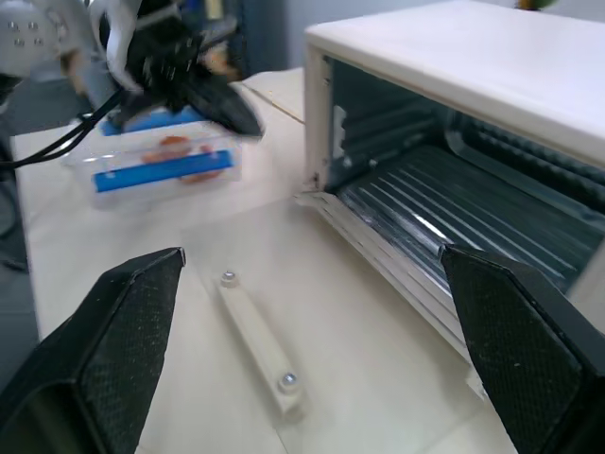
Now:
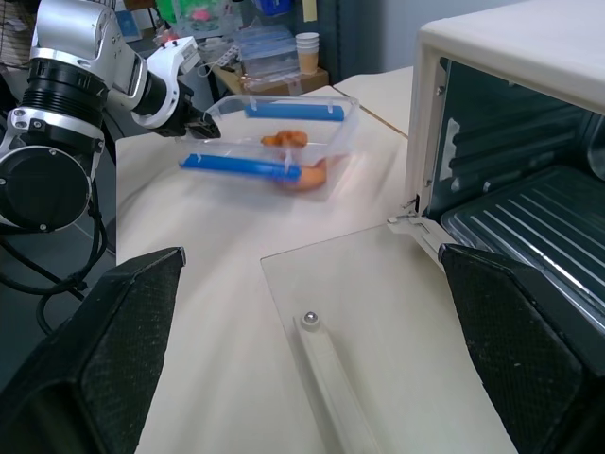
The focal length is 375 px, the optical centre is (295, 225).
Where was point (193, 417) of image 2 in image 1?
hidden
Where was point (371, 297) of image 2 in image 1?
[282, 260]
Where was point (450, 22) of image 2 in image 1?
[330, 26]
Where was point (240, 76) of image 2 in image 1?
hidden
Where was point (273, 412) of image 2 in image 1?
[203, 360]
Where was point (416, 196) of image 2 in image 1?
[315, 174]
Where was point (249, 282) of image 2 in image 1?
hidden
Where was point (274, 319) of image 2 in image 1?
[198, 286]
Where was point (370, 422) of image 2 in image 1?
[285, 354]
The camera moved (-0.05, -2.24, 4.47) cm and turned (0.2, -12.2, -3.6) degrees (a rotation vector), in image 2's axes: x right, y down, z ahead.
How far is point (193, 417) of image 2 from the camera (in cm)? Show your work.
In image 1: hidden, so can't triangulate
Estimated depth ≈ 24.4 cm
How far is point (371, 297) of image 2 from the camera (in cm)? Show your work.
In image 1: (282, 260)
Lens distortion: small
Corrected for the turn = (282, 260) rotated by (-0.2, 12.2, 3.6) degrees = (360, 263)
Shift in y = 263 - 297 = -34 px
Pixels from centre = 263 - 225 = 38 px
Depth = (focal length * move down - pixels from centre * move ahead) / shift = (375 * (-2.24) - 38 * 4.47) / (-34) = (-840 - 169.86) / (-34) = -1009.86 / (-34) = 29.7 cm
